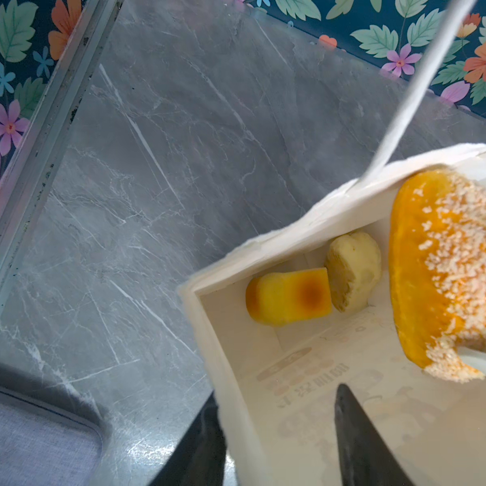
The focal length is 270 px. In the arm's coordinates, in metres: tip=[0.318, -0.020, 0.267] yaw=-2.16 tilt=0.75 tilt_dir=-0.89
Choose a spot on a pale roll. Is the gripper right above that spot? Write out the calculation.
Pale roll: at (354, 271)
Spot straight below the gripper: (225, 341)
Gap right in the image ≈ 0.119 m
Gap up in the image ≈ 0.068 m
Image right, in the arm's axes = (cos(yaw), sin(yaw)) = (cos(-2.16), sin(-2.16)) = (-0.556, -0.831)
Image up, in the arm's axes = (-sin(yaw), cos(yaw)) = (0.831, -0.556)
Move = gap right × image right + gap up × image up = 0.119 × (-0.556, -0.831) + 0.068 × (0.831, -0.556) = (-0.010, -0.137) m
New position = tip + move = (0.318, -0.020) + (-0.010, -0.137) = (0.308, -0.157) m
Length of the move = √((-0.010)² + (-0.137)²) = 0.137 m
Lined up (within 0.02 m)? 0.137 ≥ 0.02, so no
